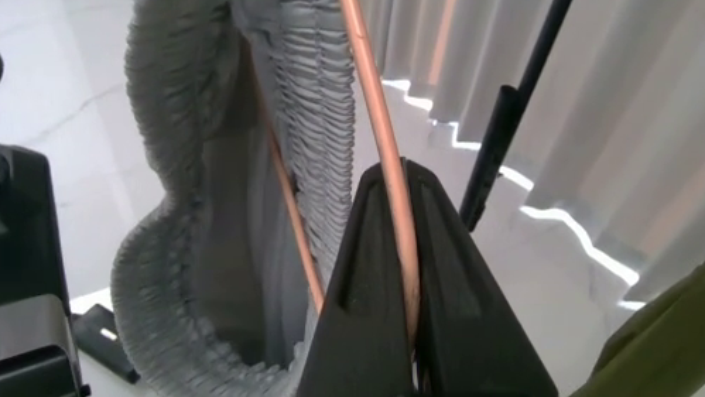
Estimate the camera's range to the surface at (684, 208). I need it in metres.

around 1.15 meters

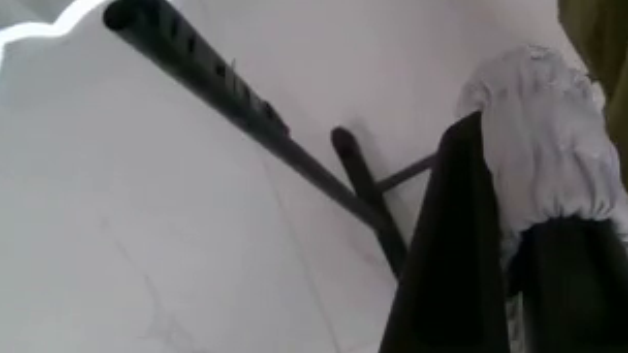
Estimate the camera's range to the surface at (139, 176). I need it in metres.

around 1.32 meters

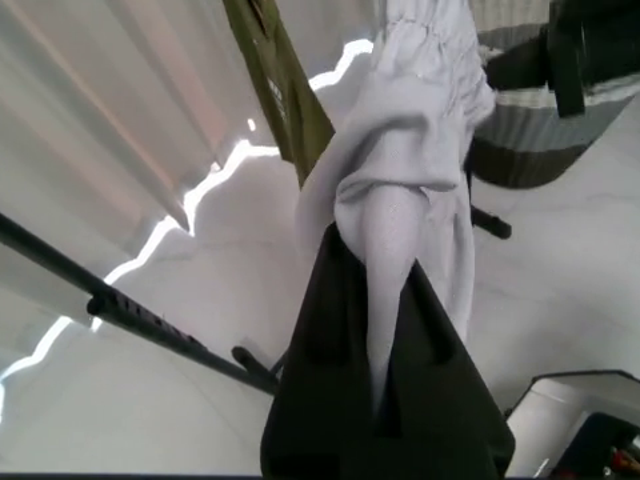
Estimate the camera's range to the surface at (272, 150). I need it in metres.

around 1.55 meters

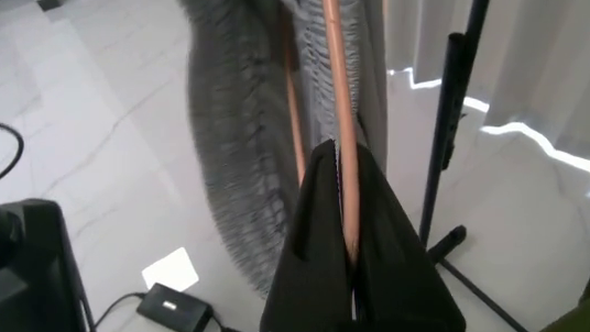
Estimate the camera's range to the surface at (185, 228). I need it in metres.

around 1.28 meters

